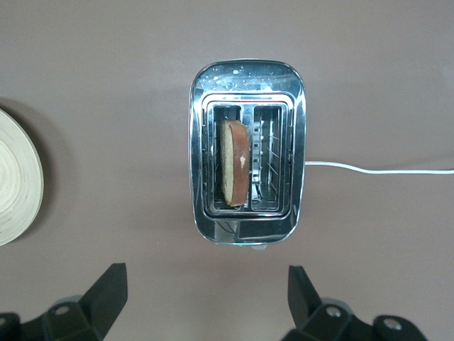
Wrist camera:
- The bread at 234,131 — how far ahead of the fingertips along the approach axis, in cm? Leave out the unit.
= 15.9
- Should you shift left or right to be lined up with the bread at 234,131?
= right
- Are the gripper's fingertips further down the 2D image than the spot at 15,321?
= no
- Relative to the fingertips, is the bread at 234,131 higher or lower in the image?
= higher
